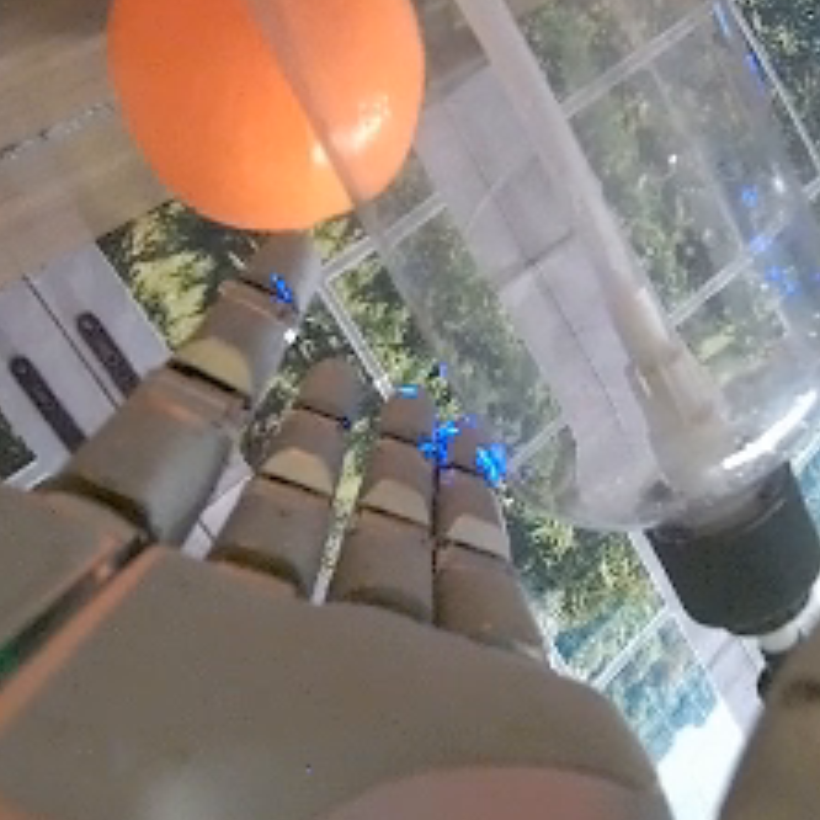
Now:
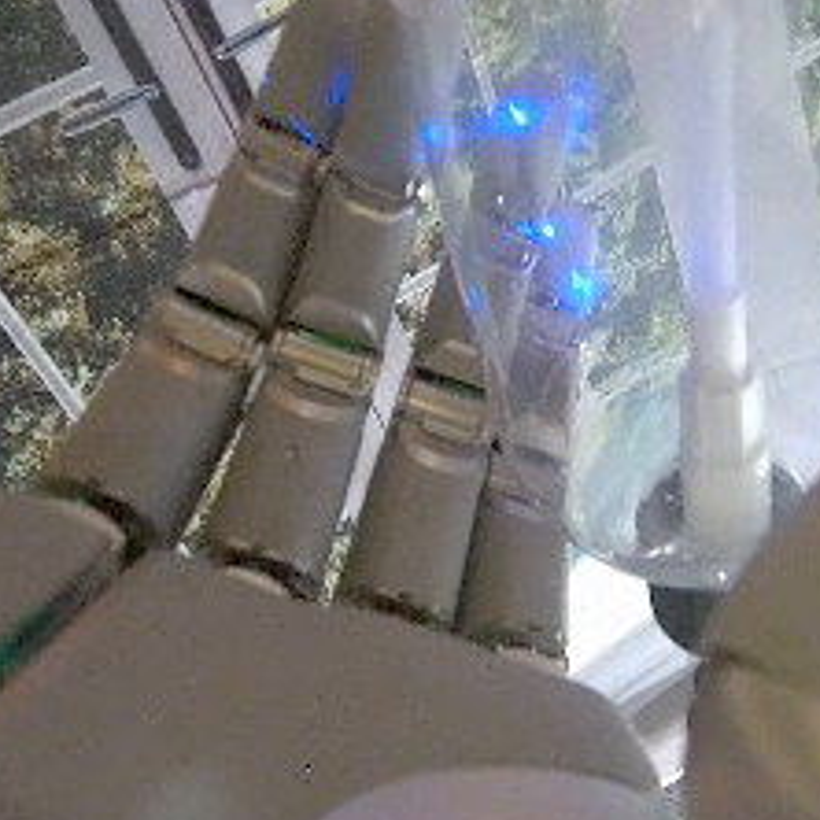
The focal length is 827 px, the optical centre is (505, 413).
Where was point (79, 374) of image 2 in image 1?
hidden
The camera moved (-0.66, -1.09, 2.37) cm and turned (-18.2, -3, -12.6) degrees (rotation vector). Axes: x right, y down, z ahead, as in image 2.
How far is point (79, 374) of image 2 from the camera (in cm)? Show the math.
Same point in image 1: hidden, so can't triangulate
Estimated depth ≈ 53.1 cm
